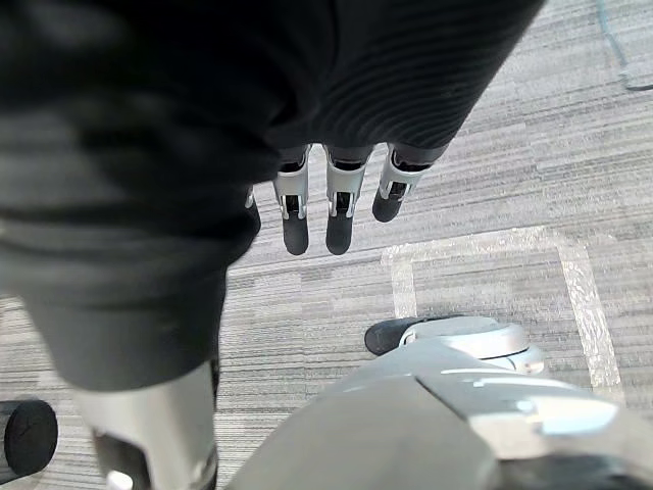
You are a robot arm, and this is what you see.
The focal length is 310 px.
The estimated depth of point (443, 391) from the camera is 118 millimetres.
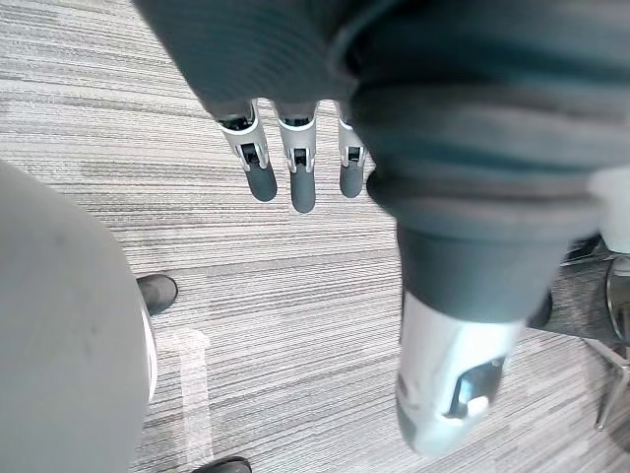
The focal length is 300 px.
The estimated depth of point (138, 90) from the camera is 466 millimetres.
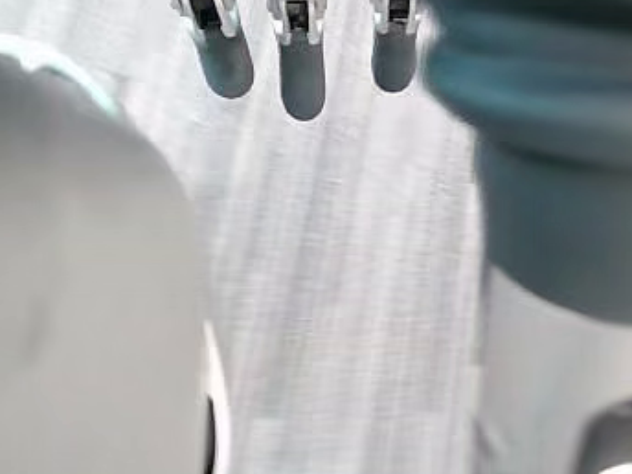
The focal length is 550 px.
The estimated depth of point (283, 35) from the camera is 165 millimetres.
